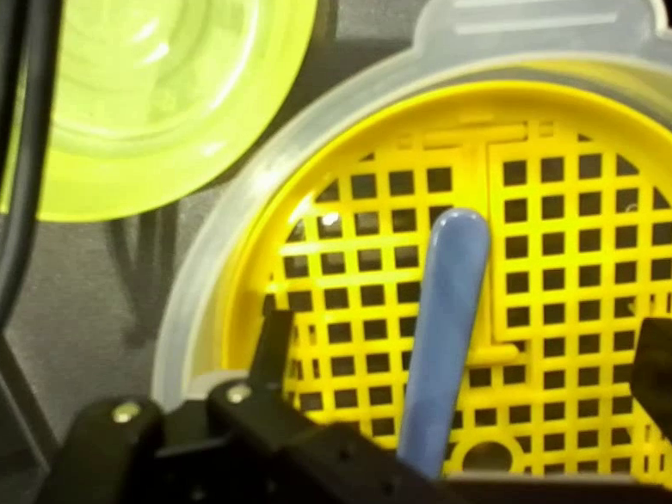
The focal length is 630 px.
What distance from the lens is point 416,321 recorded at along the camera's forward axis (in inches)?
7.38

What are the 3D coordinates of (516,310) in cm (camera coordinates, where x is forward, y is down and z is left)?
(19.2, 1.8, -5.6)

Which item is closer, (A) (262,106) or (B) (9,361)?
(A) (262,106)

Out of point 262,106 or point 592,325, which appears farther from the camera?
point 592,325

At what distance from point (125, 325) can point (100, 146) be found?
6.2cm

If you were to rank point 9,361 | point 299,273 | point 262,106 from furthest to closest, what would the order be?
point 9,361 → point 299,273 → point 262,106

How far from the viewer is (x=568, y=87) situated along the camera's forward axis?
0.528 feet

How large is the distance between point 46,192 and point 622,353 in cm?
17.4

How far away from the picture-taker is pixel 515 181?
0.18m

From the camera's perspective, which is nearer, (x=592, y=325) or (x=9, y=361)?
(x=592, y=325)

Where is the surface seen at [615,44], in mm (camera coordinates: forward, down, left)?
(126, -42, -56)

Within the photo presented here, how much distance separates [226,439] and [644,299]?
14.0 cm

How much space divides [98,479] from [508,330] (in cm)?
13.4

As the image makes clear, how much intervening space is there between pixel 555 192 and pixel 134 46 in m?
0.13

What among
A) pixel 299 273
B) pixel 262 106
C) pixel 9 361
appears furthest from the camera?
pixel 9 361

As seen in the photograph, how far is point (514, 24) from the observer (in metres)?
0.13

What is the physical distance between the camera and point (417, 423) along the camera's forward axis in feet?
0.62

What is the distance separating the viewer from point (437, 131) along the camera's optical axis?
0.18 metres

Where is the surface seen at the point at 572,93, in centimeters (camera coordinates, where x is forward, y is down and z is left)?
(16.3, -4.1, -6.2)

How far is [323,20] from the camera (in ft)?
0.64

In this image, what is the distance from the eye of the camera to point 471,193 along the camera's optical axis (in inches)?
7.12

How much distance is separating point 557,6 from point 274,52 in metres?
0.08

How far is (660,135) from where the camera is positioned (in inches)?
6.55
